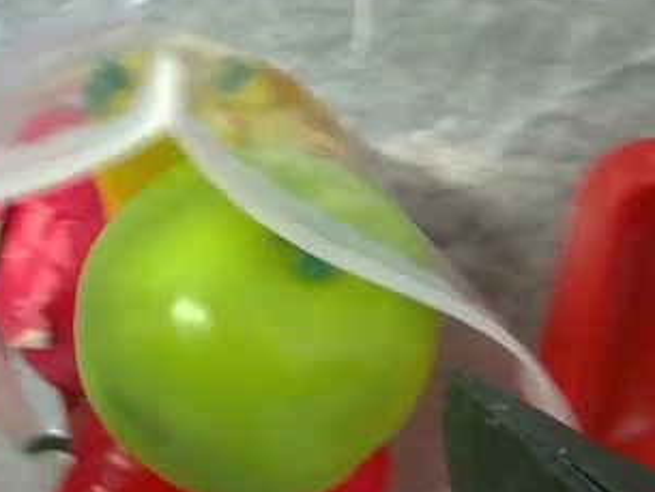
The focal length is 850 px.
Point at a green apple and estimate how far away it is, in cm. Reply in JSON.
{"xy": [250, 368], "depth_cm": 17.1}
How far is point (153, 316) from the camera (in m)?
0.176
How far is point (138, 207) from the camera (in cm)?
19.0
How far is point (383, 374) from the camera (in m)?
0.181
